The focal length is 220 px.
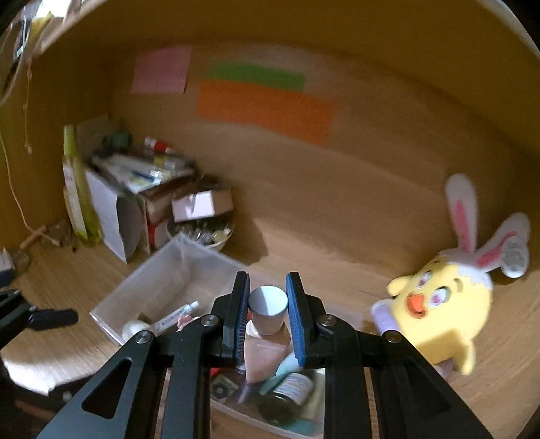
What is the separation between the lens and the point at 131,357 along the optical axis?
50mm

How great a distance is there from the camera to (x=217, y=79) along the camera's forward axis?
27.1 cm

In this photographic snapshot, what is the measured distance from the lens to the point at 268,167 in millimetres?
317

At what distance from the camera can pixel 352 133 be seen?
0.830 feet

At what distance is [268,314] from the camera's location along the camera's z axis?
0.099 meters

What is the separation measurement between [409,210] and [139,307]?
38.6 cm

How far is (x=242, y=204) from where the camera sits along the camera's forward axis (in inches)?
14.24

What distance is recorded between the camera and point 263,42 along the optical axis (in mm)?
226

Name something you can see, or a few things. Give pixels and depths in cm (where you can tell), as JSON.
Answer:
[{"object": "bin", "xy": [146, 284], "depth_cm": 22.3}, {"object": "yellow plush chick", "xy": [442, 309], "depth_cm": 17.8}, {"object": "pink tube", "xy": [266, 348]}]

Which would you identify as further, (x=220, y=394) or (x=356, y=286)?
(x=356, y=286)

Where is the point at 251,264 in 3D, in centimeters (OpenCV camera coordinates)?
(-3.3, 8.1, 38.4)

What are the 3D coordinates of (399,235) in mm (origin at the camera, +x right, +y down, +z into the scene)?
(198, 23, 290)

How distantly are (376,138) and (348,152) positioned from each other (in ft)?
0.145

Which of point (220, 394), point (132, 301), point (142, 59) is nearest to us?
point (220, 394)

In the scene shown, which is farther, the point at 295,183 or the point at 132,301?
the point at 295,183

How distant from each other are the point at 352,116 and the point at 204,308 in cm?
32.5

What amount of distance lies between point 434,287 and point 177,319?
12.74 inches

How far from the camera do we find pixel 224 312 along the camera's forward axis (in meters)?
0.085
